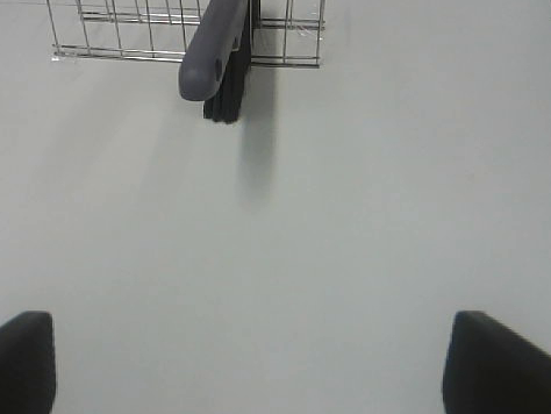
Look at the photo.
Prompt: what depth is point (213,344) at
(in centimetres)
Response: 39.9cm.

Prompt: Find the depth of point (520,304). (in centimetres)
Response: 42.8cm.

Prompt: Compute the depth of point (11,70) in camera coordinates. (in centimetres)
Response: 62.5cm.

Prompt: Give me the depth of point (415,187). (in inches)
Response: 20.0in.

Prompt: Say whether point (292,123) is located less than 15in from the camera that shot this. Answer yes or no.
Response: No.

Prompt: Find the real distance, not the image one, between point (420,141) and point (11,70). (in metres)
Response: 0.439m.

